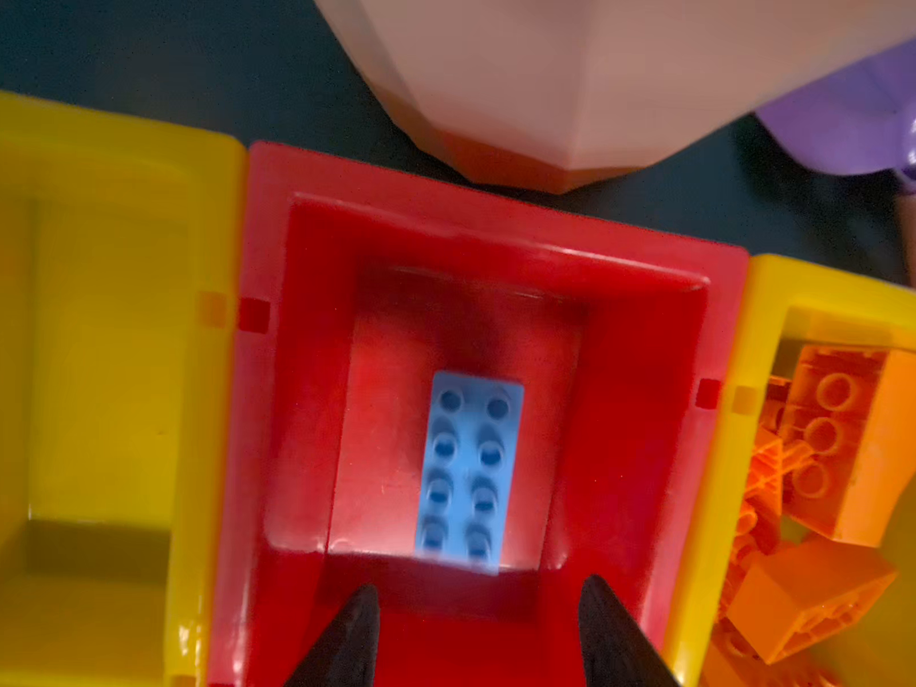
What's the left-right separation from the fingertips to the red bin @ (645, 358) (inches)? Looks like 2.2 in to the right.
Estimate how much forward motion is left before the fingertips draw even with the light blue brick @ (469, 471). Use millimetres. Around 43 mm to go.
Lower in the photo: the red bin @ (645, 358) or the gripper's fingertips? The gripper's fingertips are lower in the photo.
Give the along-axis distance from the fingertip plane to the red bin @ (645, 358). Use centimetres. 4.6 cm.
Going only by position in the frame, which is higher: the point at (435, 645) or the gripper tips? The gripper tips are higher in the frame.
